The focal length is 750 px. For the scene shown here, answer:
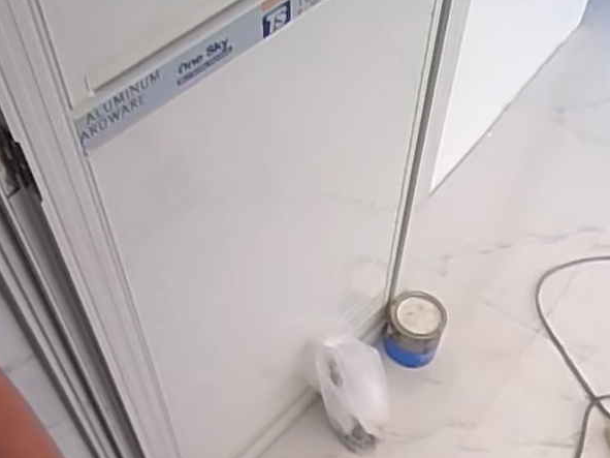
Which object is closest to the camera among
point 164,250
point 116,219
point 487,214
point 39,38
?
point 39,38

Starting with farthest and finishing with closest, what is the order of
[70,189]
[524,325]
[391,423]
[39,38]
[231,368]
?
[524,325] > [391,423] > [231,368] > [70,189] > [39,38]

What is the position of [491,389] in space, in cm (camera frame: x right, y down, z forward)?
(39.7, 34.2, 163.8)

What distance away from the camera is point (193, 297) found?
109.2cm

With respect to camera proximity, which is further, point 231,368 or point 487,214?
point 487,214

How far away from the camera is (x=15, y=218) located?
63.4 cm

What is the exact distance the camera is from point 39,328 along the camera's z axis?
737 mm

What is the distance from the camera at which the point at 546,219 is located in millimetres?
1965

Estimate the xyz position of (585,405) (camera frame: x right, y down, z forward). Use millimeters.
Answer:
(587, 371, 1628)

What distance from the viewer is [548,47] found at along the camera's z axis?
7.640ft

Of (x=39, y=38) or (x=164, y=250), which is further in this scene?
(x=164, y=250)

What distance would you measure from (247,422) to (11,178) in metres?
0.938

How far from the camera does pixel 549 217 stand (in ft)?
6.451

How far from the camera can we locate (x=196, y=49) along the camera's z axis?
26.55 inches

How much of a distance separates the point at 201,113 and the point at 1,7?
278 mm

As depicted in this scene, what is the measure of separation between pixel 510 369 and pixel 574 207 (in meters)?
0.532

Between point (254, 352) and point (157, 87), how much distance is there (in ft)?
2.691

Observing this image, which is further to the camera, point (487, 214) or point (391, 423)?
point (487, 214)

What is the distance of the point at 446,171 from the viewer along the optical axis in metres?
2.013

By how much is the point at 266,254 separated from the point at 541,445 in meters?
0.727

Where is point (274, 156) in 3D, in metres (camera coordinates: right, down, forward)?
(-0.044, -0.103, 1.066)

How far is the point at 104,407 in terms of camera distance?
914mm

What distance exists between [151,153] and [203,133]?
7.3 cm
